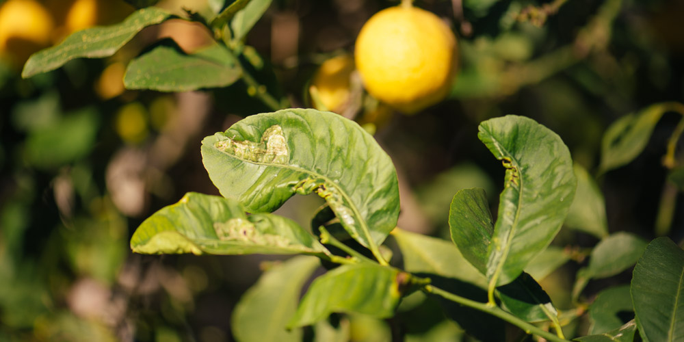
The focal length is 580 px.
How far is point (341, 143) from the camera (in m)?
0.229
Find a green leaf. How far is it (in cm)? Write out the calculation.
Pixel: (307, 167)
Endpoints: (203, 140), (397, 193)
Size in pixels = √((397 − 203)² + (193 − 140)²) = 201 px
Physical size ≈ 8.0 cm
Distance from the camera = focal length × physical size / size in pixels = 580 × 8.0 / 201 = 23.1 cm
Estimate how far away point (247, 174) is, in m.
0.231
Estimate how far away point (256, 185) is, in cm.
23.0
